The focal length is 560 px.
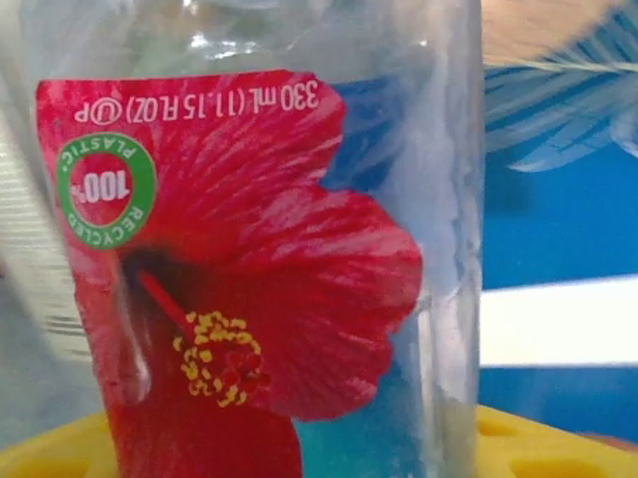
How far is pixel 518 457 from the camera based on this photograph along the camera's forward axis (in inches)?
2.82

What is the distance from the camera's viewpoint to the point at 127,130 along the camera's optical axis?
5.4 centimetres

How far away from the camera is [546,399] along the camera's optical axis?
632 millimetres

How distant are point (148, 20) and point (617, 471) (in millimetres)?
76

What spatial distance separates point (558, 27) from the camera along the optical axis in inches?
12.73

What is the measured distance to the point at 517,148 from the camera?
39.6 centimetres

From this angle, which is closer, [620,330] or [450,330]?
[450,330]

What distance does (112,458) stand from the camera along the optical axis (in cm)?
7.0

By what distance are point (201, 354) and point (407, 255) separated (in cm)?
2.3

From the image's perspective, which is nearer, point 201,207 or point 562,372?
point 201,207

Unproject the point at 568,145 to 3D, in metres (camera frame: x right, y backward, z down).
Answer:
(0.170, -0.381, -0.064)

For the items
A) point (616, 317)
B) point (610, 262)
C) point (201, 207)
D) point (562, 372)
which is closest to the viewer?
point (201, 207)

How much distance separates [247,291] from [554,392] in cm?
64.2

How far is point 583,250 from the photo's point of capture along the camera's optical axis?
1.471 feet

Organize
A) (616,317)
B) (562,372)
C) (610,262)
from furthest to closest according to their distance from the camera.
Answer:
(562,372)
(616,317)
(610,262)

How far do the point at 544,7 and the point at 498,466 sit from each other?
1.033 ft

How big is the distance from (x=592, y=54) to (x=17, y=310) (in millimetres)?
336

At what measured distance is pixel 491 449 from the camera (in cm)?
7.3

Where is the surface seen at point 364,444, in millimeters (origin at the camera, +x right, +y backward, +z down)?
(5, -57, 21)

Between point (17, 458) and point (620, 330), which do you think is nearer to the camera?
point (17, 458)

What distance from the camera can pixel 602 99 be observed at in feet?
1.14

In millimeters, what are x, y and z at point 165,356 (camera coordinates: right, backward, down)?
(-15, -56, 12)

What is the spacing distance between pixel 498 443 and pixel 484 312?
0.50 meters
